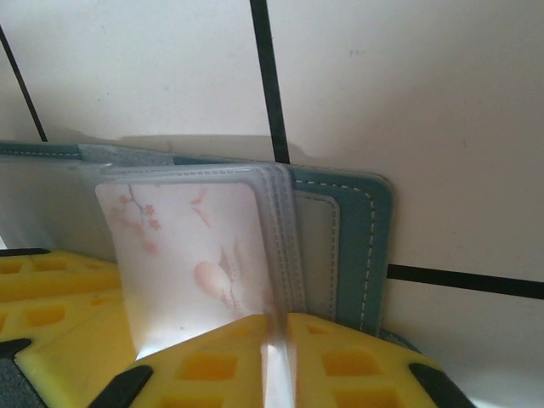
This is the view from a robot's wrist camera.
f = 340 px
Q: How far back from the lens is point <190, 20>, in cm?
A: 7.7 cm
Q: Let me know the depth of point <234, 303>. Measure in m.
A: 0.095 m
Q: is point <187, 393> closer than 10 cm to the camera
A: yes
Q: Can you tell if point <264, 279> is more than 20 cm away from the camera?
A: no
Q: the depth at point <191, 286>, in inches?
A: 3.9 in
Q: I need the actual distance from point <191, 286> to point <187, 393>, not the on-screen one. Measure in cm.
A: 4.4 cm
